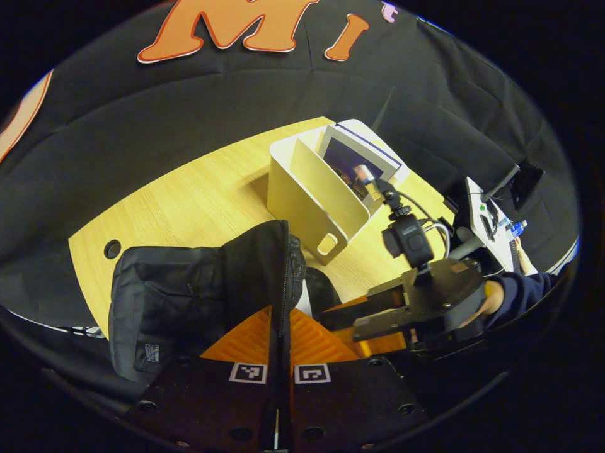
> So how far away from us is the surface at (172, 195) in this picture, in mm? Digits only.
458
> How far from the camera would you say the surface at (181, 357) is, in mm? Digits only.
59
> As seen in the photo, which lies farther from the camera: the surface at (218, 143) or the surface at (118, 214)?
surface at (218, 143)
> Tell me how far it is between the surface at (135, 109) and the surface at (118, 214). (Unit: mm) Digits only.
335
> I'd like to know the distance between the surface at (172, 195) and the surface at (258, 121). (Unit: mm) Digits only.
390
